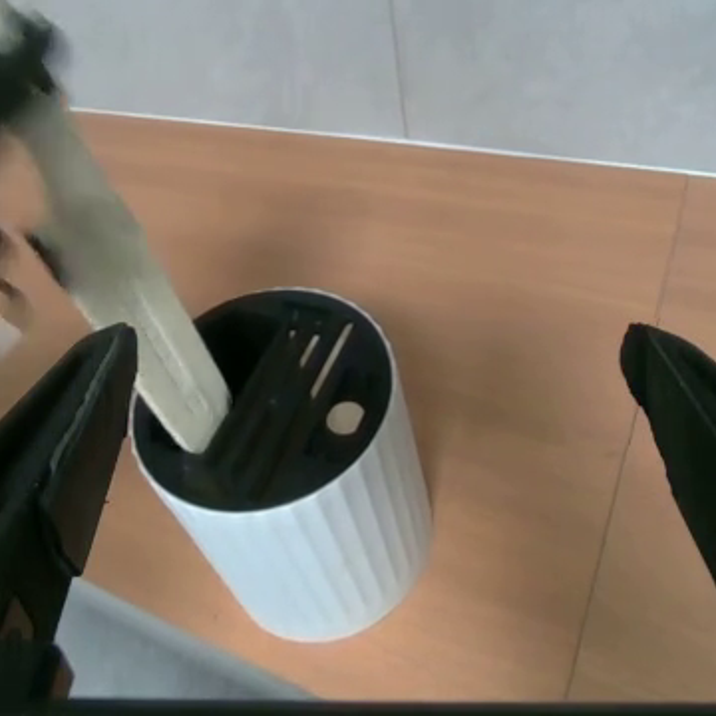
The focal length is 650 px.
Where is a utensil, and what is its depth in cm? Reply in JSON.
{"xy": [132, 299], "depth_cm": 31.2}
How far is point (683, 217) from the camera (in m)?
0.64
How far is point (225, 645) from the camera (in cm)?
47.4
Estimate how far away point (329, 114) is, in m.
0.80
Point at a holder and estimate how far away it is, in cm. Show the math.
Pixel: (307, 547)
Endpoints: (193, 540), (401, 385)
Size in pixels = sqrt((401 - 193)**2 + (540 - 385)**2) = 259 px
Physical size ~ 14.4 cm
Depth = focal length * physical size / size in pixels = 650 * 14.4 / 259 = 36.1 cm
